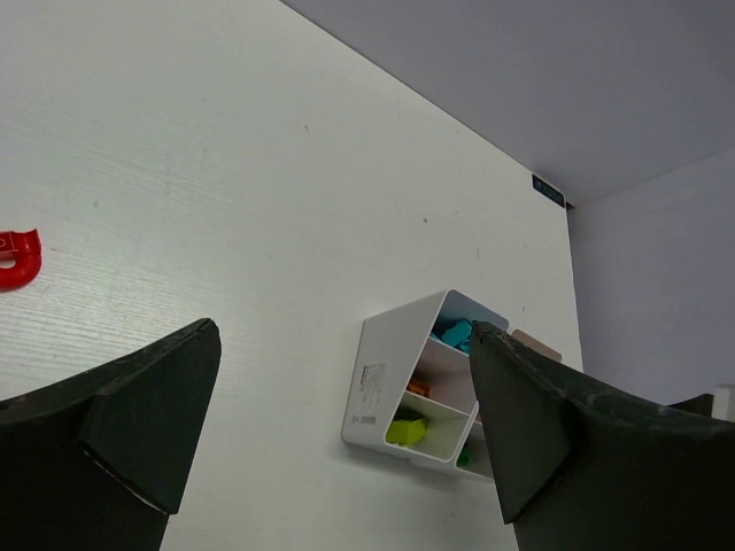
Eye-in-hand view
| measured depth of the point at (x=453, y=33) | 23.9 inches. |
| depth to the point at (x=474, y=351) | 5.6 inches. |
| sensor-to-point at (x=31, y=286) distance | 13.6 inches. |
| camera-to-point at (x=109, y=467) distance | 3.3 inches. |
